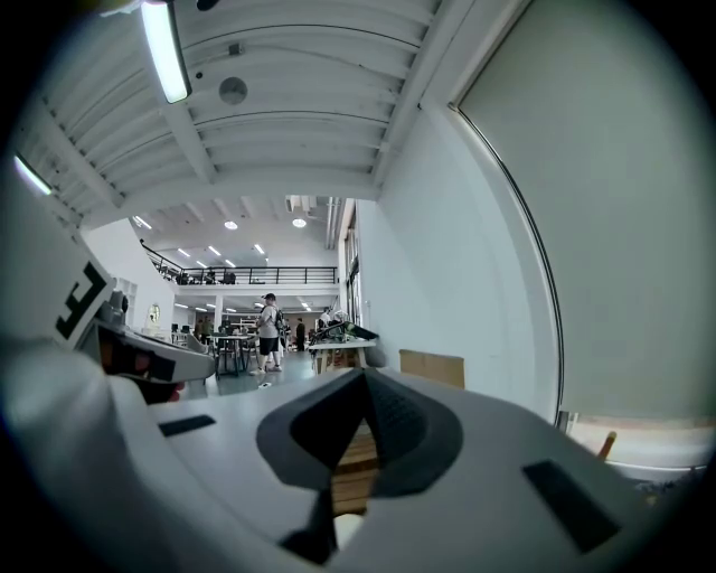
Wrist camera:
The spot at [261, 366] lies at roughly 287.5 cm from the camera.
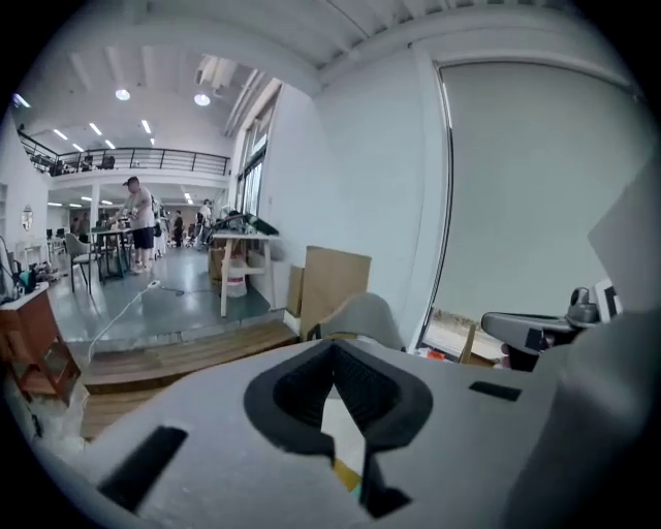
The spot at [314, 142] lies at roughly 126.8 cm from the camera.
